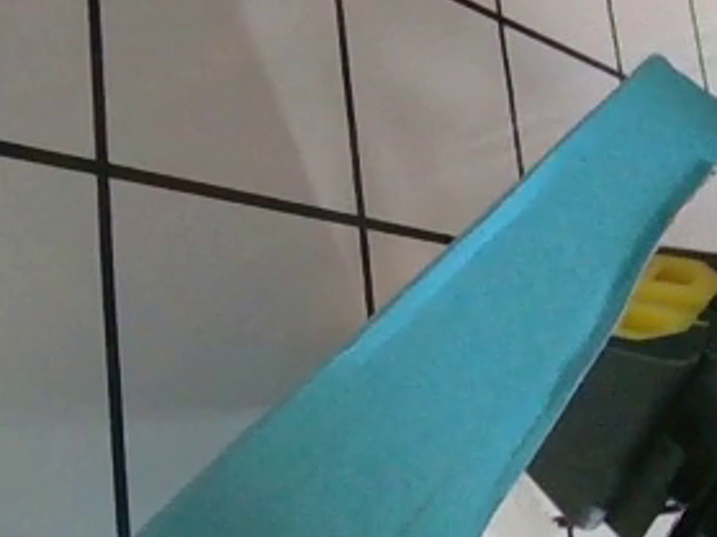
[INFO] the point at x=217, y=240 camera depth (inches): 11.0
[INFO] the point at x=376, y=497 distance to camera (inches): 3.8
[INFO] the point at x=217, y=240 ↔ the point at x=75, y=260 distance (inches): 1.9
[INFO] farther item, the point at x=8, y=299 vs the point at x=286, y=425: point at x=8, y=299
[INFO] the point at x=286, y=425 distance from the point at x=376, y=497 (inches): 0.4
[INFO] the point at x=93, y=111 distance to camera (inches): 10.1
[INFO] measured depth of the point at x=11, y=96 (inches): 9.4
